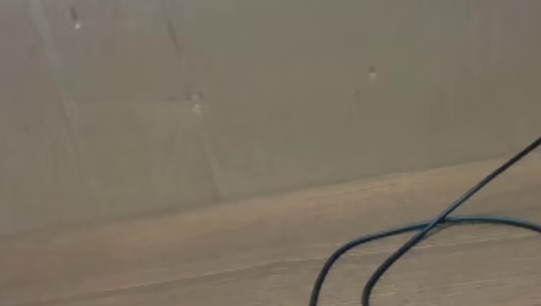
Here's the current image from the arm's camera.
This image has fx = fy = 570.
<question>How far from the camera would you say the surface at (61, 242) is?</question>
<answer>roughly 65.7 centimetres</answer>
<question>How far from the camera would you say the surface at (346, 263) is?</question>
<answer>roughly 47.3 centimetres</answer>
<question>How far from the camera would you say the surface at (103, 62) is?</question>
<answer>roughly 62.7 centimetres</answer>
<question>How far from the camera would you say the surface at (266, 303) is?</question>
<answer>roughly 44.5 centimetres</answer>
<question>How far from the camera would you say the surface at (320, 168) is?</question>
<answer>roughly 63.6 centimetres</answer>
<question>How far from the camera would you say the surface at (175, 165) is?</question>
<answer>roughly 65.8 centimetres</answer>
